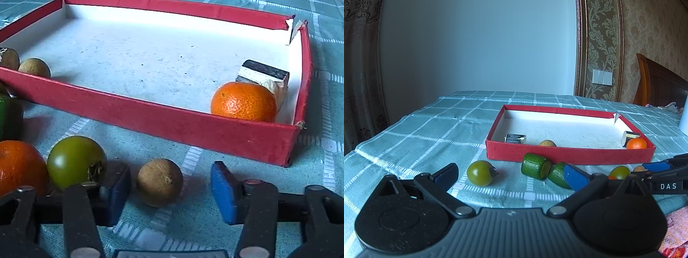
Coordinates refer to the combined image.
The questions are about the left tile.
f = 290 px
Which of these is closer to the viewer: the shallow red cardboard tray @ column 157, row 114 or the small brown round fruit @ column 159, row 182? Use a full sentence.
Weighing the shallow red cardboard tray @ column 157, row 114 against the small brown round fruit @ column 159, row 182 for camera distance, the nearer is the small brown round fruit.

Could you tell me how far apart the small brown round fruit @ column 159, row 182 and the dark-topped cut block @ column 263, row 75 really are in m? Use a full sentence.
The small brown round fruit @ column 159, row 182 and the dark-topped cut block @ column 263, row 75 sit about 0.110m from each other.

Which object lies further away from the lens, the dark-topped cut block @ column 263, row 75 or the round green fruit @ column 75, row 160? Use a full sentence.
In terms of distance to the camera, between the dark-topped cut block @ column 263, row 75 and the round green fruit @ column 75, row 160 the larger belongs to the dark-topped cut block.

